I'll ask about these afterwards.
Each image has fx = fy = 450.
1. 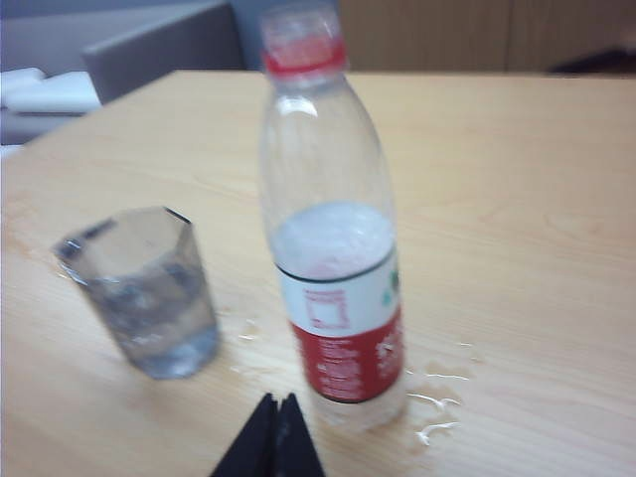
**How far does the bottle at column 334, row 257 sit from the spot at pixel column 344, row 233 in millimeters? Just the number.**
12

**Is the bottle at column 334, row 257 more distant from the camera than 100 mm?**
Yes.

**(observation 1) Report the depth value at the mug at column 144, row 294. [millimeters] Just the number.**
280

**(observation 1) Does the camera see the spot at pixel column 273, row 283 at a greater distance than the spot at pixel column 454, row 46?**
No.

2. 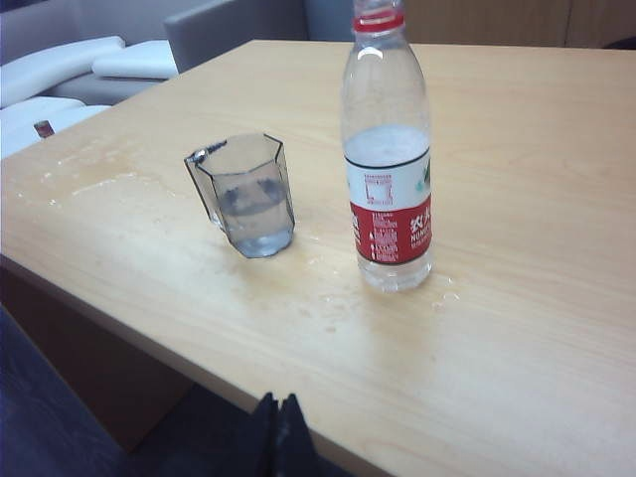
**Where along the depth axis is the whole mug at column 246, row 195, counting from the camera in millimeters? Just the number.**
405

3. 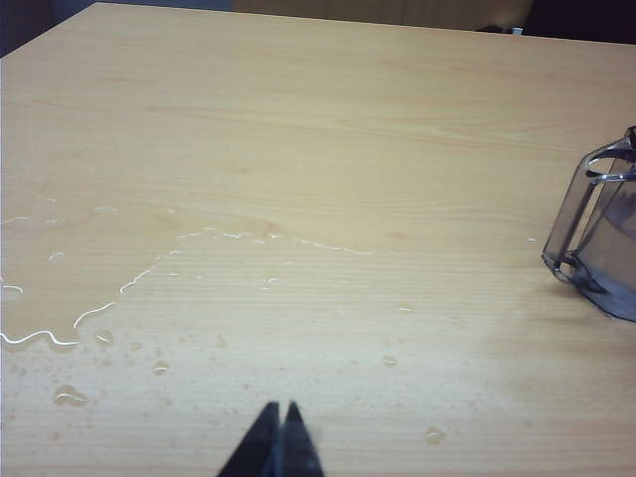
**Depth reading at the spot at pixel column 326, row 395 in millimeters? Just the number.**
230

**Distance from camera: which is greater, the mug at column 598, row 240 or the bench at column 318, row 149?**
bench

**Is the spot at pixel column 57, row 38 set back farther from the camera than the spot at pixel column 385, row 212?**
Yes.

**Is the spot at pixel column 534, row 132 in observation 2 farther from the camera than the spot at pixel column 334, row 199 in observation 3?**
Yes.

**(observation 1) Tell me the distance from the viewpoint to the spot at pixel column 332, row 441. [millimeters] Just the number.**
277

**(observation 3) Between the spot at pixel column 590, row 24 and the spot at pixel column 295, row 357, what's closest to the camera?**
spot at pixel column 295, row 357

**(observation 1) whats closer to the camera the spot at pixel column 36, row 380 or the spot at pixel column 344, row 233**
spot at pixel column 344, row 233

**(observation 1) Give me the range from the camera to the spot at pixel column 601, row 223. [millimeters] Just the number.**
417

